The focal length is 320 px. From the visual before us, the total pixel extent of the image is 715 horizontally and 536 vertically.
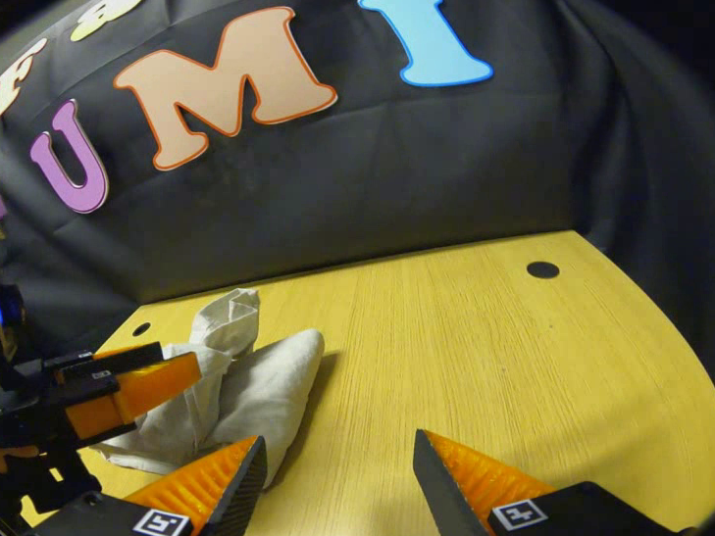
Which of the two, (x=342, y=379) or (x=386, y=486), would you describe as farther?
(x=342, y=379)

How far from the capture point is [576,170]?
1.533 feet

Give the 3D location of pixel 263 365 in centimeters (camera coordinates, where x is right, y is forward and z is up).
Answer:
(-10.3, 31.8, -11.9)

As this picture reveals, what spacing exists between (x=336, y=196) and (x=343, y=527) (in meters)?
0.53

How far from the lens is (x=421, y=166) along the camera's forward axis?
19.72 inches

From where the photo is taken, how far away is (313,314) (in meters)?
0.49

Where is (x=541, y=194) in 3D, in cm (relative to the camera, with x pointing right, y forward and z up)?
(34.1, 50.1, 16.6)

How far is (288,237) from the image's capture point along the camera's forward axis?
58.5 centimetres

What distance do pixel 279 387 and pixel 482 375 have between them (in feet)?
0.70

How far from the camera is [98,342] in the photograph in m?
0.74

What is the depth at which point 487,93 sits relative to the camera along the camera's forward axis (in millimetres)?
425

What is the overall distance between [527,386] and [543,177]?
426 millimetres

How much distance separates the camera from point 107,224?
1.832 feet

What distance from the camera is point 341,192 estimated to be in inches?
20.99

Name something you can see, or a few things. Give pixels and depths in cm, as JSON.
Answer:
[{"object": "trousers", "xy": [258, 390], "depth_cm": 27.9}]

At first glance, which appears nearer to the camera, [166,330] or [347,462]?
[347,462]

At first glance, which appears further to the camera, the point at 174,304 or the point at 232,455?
the point at 174,304
